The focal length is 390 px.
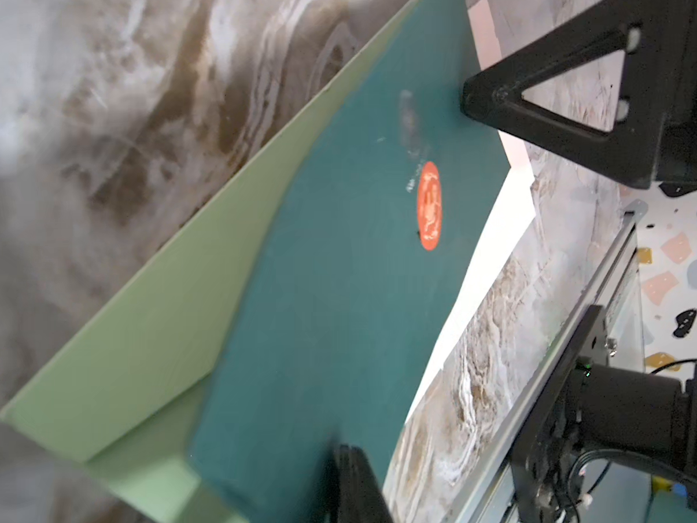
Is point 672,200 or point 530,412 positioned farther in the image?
point 672,200

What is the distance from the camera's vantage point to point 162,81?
93mm

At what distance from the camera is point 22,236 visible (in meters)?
0.074

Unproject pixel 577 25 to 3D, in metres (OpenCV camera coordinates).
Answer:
(0.084, -0.082, 0.147)

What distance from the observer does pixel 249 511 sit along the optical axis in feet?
0.244

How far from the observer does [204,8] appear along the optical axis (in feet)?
0.328

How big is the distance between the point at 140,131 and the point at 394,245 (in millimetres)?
92

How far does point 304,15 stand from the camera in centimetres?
12.4

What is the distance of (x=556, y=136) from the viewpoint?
16.2 centimetres

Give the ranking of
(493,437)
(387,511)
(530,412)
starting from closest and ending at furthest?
(387,511) → (493,437) → (530,412)

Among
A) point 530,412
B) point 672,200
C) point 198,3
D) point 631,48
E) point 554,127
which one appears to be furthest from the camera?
point 672,200

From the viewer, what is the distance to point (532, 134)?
16.9 cm

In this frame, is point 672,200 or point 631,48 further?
point 672,200

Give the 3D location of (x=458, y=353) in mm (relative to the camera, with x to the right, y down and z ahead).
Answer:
(55, 44, 203)

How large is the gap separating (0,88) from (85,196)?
24 millimetres

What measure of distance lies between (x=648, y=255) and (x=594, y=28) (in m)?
0.501

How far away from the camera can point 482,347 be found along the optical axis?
22.1 cm

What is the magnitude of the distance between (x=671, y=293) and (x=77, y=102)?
663 mm

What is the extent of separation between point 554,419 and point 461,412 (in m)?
0.112

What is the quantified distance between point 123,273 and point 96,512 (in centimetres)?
5.0

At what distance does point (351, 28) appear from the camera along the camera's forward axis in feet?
0.461

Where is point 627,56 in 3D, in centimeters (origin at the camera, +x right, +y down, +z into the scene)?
(9.5, -6.6, 13.7)

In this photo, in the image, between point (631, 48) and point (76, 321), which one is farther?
point (631, 48)
